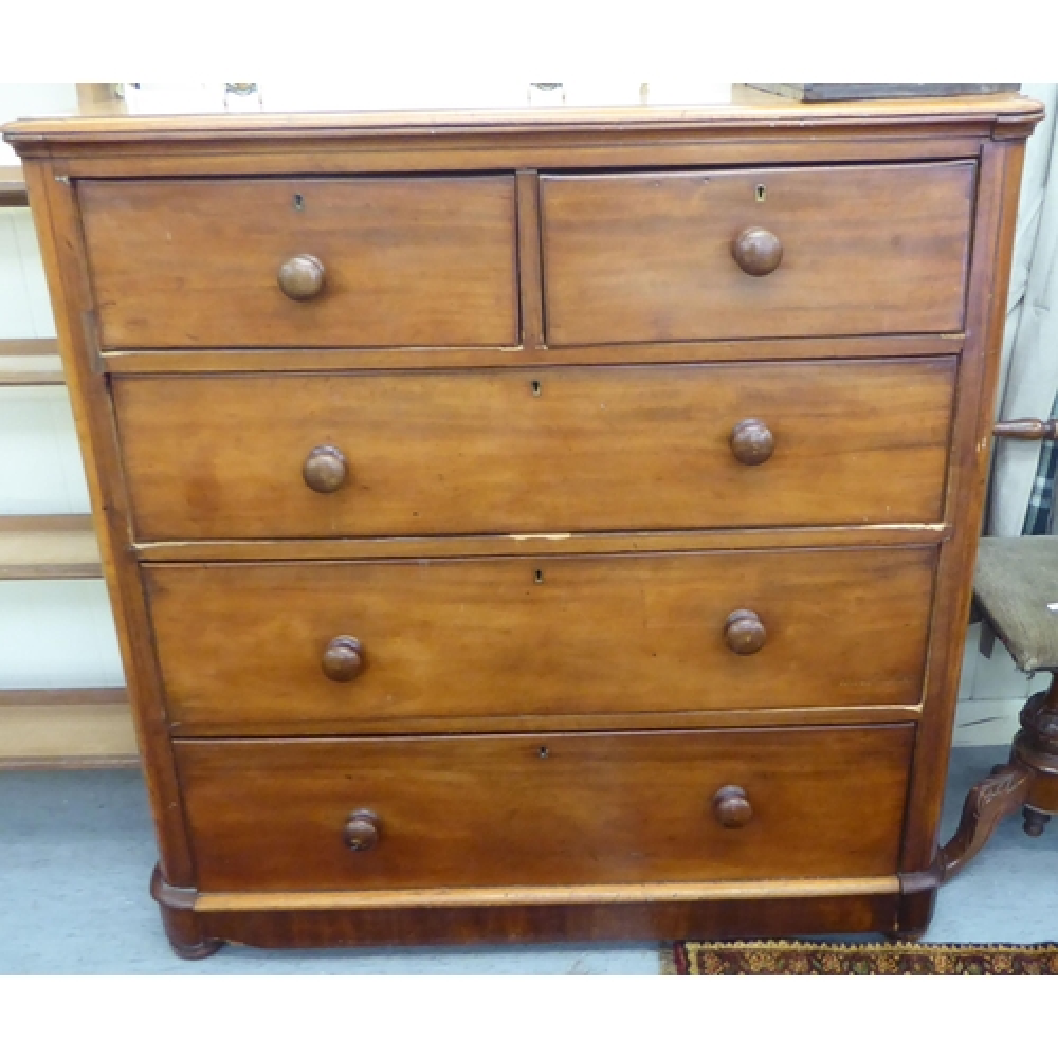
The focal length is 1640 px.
Q: closer one? the carved wooden chair leg at pixel column 984, row 815 / the drawer front at pixel column 534, row 447
A: drawer front
Q: The carved wooden chair leg at pixel column 984, row 815 to the drawer front at pixel column 534, row 447, how far? In m, please.
A: 0.89
Q: How big is the drawer front at pixel column 534, row 447 along its longest side? In m, please.
A: 0.98
